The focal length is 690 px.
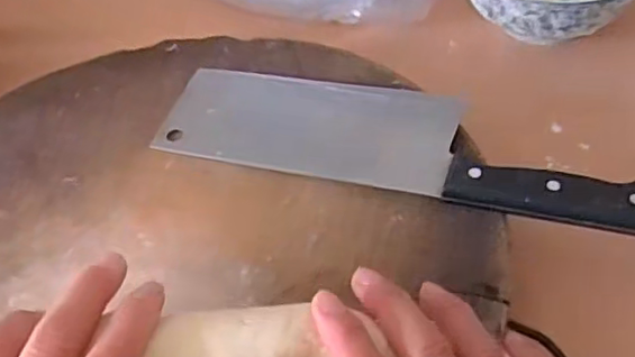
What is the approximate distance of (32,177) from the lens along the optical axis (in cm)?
42.5

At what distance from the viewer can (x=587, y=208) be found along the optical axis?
350mm

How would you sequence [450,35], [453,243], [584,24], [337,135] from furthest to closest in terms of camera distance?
[450,35] → [584,24] → [337,135] → [453,243]

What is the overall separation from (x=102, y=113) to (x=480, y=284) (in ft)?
0.88

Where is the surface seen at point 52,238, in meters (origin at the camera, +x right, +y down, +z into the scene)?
(-0.147, 0.034, 0.394)

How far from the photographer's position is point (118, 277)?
0.29 metres

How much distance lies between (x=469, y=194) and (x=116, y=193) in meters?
0.20

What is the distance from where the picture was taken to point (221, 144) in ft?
1.41

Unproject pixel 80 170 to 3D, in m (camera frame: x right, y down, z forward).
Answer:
(-0.142, -0.005, 0.426)

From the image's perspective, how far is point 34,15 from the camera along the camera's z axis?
0.71m

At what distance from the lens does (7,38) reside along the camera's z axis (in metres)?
0.71

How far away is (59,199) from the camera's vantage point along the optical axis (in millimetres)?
412

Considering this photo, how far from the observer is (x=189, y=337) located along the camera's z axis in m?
0.27

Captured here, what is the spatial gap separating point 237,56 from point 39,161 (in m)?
0.14

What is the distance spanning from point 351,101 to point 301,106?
31 mm

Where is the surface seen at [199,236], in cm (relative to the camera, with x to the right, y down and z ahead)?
(-6.4, 3.2, 38.2)

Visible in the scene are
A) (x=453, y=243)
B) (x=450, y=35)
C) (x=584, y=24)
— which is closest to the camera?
(x=453, y=243)

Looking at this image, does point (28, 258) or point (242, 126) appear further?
point (242, 126)

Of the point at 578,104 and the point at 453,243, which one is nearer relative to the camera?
the point at 453,243

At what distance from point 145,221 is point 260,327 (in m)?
0.15

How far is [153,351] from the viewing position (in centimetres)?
26.6

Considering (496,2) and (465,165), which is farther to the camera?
(496,2)

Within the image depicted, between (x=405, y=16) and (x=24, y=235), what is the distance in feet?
1.05
